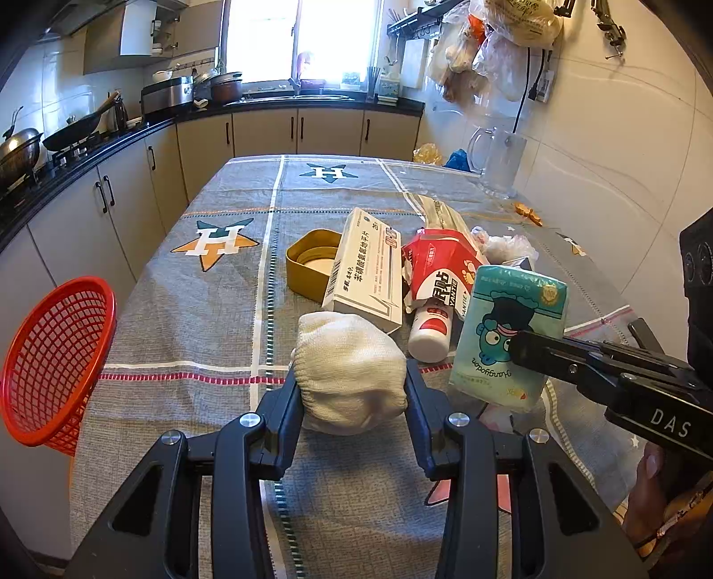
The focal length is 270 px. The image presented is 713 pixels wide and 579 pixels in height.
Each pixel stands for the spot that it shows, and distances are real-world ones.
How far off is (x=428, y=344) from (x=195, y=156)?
169.5 centimetres

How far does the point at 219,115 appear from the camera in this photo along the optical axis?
1136 millimetres

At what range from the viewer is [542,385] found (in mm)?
116

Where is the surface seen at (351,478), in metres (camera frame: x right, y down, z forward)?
(-0.002, 0.102, 0.128)

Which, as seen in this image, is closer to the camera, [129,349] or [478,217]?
[129,349]

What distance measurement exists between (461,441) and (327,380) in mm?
52

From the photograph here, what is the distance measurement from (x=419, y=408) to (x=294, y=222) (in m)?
0.282

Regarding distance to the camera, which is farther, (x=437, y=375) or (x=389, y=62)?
(x=389, y=62)

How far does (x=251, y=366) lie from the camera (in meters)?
0.173

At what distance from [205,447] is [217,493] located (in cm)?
2.3

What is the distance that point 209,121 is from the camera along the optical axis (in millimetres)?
1142

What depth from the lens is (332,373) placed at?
9.6 centimetres

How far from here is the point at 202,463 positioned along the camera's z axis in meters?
0.061

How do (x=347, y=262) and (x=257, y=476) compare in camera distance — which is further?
(x=347, y=262)

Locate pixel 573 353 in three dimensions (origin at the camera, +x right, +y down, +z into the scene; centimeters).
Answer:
(10.4, 2.7, 9.7)

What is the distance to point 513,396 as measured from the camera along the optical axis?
0.125 meters

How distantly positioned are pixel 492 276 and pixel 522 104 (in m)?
0.871

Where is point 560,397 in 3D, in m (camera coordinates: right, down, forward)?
(0.170, 0.084, 0.167)

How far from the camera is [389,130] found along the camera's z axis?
1369mm

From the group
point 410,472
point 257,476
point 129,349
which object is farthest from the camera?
point 129,349

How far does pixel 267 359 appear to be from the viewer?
0.589 feet

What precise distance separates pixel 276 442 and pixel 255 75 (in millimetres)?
2265

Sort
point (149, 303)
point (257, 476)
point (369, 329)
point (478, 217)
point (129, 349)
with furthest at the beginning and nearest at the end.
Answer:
point (478, 217)
point (149, 303)
point (129, 349)
point (369, 329)
point (257, 476)
